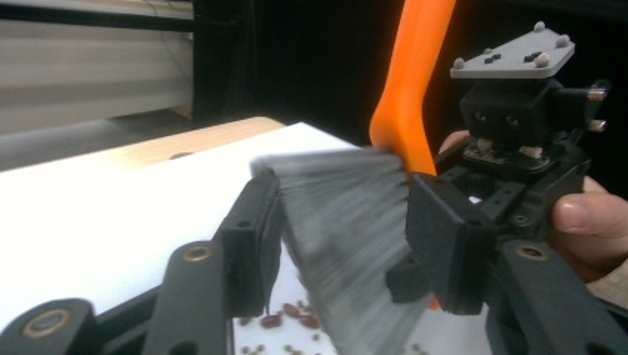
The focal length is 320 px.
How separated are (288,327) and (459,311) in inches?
7.71

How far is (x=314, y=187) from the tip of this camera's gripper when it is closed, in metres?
0.02

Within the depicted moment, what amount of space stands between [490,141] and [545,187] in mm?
43

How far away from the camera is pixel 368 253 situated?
0.14 meters

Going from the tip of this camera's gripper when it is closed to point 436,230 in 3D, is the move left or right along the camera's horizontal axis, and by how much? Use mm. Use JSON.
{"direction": "right", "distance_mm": 21}

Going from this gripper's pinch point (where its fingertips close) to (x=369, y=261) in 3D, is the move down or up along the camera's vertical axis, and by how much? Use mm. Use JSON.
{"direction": "down", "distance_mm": 31}

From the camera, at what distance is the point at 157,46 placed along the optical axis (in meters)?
1.41

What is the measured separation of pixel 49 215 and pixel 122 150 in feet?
0.57

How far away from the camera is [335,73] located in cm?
114.5

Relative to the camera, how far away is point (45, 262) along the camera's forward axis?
0.821ft

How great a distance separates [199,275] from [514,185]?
0.17 meters

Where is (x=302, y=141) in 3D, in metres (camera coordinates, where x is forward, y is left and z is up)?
(0.563, 0.017, 0.063)

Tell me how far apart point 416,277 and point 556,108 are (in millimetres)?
109

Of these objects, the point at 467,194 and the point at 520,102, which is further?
the point at 467,194

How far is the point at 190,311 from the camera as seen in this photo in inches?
2.03

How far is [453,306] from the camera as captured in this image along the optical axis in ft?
0.25

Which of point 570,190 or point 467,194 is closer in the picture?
point 570,190

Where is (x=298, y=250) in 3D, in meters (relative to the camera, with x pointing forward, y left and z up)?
(0.128, 0.006, -0.029)

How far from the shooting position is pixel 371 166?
0.14m

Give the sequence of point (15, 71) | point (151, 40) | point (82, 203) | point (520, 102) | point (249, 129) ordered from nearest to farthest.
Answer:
1. point (520, 102)
2. point (82, 203)
3. point (249, 129)
4. point (15, 71)
5. point (151, 40)

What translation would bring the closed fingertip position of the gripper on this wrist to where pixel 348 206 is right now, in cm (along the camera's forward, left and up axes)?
(2.7, -0.5, -0.6)

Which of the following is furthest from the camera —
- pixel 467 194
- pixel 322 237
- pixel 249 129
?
pixel 249 129

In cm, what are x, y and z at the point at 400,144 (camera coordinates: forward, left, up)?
(14.9, -4.1, 1.5)

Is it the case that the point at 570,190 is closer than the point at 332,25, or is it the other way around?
the point at 570,190

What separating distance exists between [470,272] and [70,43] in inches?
60.26

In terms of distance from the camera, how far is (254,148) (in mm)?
497

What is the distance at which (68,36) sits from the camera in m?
1.16
